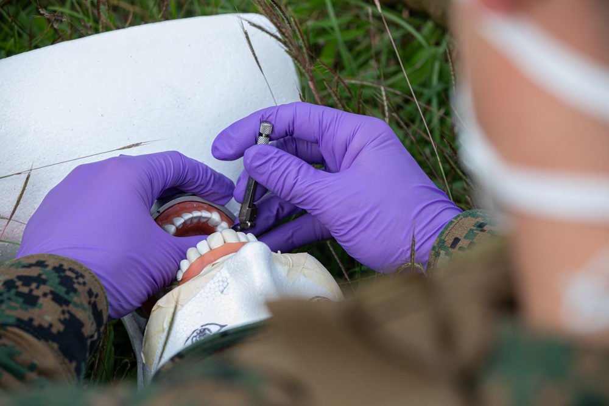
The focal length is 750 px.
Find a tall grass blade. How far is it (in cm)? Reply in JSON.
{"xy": [256, 57], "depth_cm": 55.4}
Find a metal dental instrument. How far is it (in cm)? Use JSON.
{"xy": [251, 185], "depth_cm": 55.0}
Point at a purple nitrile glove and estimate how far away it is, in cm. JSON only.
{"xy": [341, 190], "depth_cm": 51.9}
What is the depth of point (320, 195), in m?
0.523
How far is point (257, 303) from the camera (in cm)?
45.2
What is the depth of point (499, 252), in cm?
32.6
